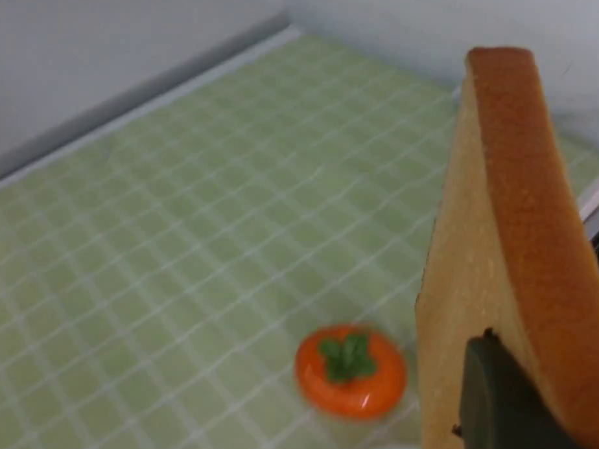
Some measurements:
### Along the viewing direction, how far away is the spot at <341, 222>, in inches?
It's about 24.8 inches away.

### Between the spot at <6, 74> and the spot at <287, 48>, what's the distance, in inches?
Close to 19.2 inches.

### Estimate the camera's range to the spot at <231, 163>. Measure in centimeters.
Its depth is about 73.7 centimeters.

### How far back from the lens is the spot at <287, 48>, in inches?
The spot at <287, 48> sits about 35.5 inches away.

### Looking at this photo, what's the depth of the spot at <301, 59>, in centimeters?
Close to 87.7 centimeters.

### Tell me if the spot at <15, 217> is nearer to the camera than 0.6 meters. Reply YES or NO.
NO

